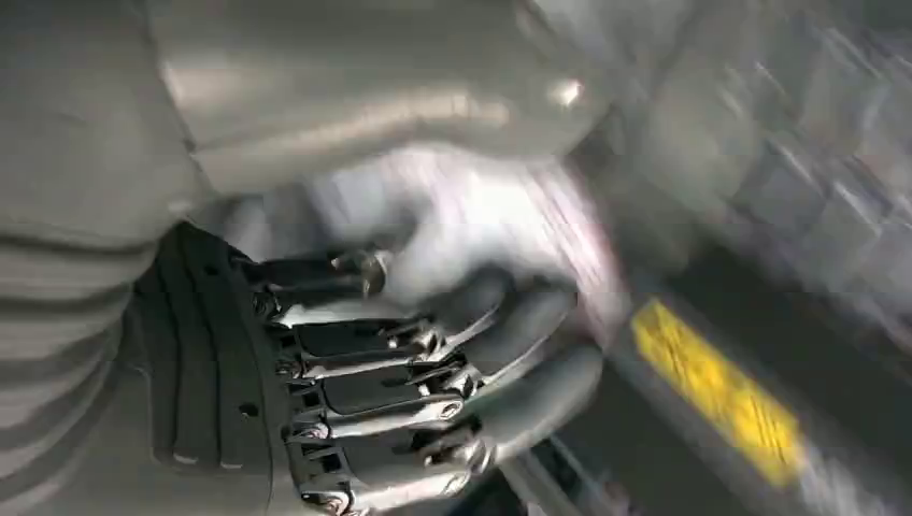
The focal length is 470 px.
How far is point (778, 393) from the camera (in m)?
0.238
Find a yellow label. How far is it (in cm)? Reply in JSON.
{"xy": [755, 424], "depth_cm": 23.8}
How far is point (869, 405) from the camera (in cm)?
22.2
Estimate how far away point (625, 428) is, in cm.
26.0
